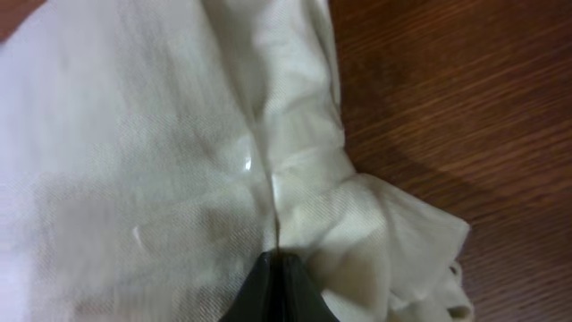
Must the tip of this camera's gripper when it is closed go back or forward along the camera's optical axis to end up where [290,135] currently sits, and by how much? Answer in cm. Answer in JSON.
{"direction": "forward", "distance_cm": 2.3}

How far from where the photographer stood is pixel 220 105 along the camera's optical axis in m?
0.120

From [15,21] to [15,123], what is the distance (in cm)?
9.6

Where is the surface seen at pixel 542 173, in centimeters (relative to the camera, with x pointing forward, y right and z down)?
(11.9, 10.8, 0.5)

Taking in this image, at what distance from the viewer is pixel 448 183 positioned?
124mm

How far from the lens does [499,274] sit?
0.115 metres

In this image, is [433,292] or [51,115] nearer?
[433,292]

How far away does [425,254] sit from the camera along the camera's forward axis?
10.8 cm

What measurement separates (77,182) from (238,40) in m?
0.093

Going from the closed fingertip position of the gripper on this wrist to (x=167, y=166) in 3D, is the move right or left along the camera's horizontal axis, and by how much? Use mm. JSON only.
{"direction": "left", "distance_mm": 47}

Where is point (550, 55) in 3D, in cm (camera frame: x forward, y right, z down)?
(12.7, 11.7, -4.6)

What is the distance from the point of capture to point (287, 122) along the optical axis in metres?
0.118

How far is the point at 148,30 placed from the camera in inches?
4.95

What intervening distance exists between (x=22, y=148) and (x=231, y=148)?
0.098 metres

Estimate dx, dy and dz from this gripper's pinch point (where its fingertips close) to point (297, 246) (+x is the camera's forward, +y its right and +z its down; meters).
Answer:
(0.011, 0.005, -0.003)

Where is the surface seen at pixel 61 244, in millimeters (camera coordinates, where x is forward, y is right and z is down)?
(123, -95, 36)

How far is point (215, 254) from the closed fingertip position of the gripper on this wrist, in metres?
0.030

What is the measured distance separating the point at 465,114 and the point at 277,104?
0.275ft

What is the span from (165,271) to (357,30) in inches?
5.50

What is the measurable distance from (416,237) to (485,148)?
0.173 ft

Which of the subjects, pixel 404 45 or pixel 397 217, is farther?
pixel 404 45

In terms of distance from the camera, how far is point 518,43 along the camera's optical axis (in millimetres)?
130

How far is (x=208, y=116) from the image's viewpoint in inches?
4.72

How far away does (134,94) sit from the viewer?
4.87 inches
